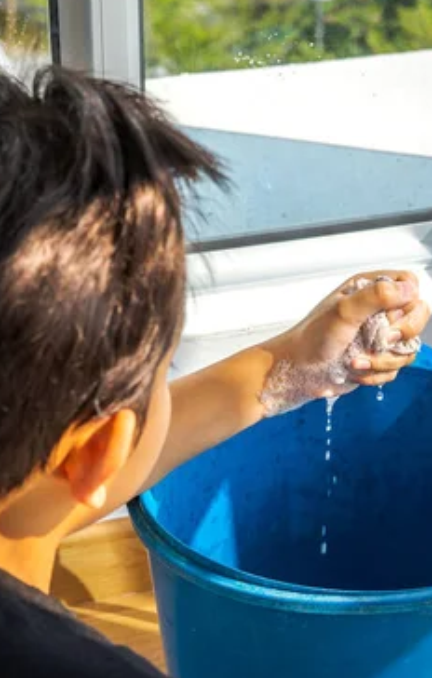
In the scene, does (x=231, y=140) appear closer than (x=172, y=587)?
No

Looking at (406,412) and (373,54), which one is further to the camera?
(373,54)

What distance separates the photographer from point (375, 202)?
156 centimetres

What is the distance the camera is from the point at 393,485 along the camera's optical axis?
1308 mm

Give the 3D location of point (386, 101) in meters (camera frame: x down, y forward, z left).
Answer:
(-0.25, 1.54, -0.18)

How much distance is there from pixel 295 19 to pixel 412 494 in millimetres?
502

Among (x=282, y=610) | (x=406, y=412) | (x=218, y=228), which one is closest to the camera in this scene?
(x=282, y=610)

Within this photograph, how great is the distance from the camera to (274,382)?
1058 millimetres

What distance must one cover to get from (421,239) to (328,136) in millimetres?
146

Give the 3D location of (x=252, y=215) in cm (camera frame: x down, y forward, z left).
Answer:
(-13, 152, -4)

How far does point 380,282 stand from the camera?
1027 mm

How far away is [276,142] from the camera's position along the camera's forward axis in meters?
1.52

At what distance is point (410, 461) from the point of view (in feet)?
4.23

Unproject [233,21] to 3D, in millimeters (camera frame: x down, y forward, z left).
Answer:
(-317, 1462, -18)

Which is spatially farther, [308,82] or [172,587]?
[308,82]

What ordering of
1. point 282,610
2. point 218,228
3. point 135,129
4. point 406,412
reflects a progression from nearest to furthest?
point 135,129 < point 282,610 < point 406,412 < point 218,228

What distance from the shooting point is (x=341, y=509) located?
132cm

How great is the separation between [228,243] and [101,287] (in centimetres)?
87

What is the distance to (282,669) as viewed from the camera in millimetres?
1003

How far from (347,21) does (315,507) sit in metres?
0.51

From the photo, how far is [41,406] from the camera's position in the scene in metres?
0.64

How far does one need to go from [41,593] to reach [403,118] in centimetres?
98

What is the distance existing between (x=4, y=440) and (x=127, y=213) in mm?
113
